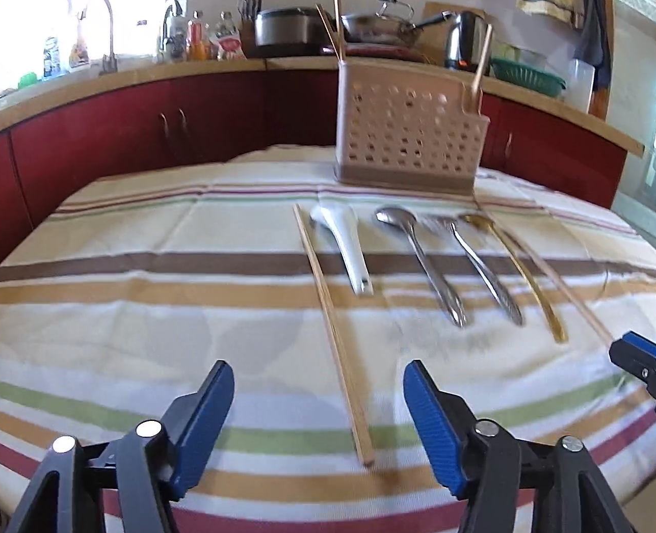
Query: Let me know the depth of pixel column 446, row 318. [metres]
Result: around 0.186 m
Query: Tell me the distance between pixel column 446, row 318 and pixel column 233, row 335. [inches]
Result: around 5.1 in
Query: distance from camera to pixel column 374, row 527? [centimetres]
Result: around 8.8 cm
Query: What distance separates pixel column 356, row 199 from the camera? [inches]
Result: around 12.9 in
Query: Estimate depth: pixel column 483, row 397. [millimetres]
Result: around 138 mm
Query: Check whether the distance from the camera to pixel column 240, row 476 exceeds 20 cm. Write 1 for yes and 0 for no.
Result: 0
